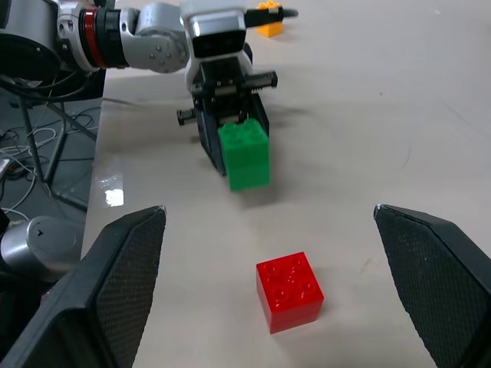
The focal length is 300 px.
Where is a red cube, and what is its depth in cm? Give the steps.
Pixel: (291, 290)
Opposite edges: (279, 257), (300, 325)
Span in the image = √((300 − 279)² + (325 − 257)²) = 71 px
Actual span ≈ 4.2 cm
Depth = focal length × actual span ÷ span in the image = 300 × 4.2 ÷ 71 = 17.7 cm
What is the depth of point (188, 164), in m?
0.290
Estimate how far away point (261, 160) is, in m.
0.221
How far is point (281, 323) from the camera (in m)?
0.176
